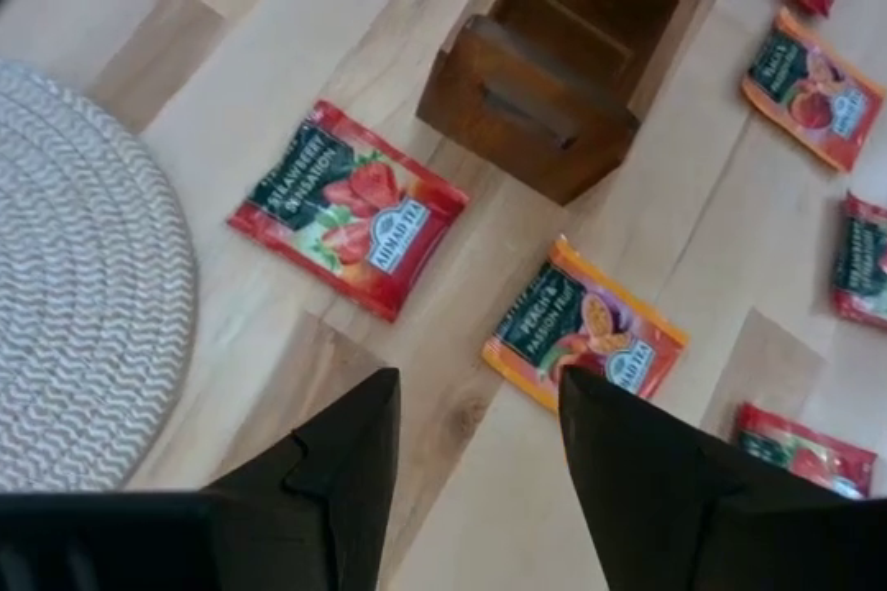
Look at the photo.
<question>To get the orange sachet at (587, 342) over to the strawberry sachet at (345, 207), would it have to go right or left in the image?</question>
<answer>Left.</answer>
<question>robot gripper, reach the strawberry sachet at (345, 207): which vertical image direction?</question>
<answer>Up.</answer>
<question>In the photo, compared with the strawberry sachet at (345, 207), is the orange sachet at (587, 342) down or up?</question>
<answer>Down.</answer>
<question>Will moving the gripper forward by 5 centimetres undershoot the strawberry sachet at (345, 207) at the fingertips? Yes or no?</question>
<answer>Yes.</answer>
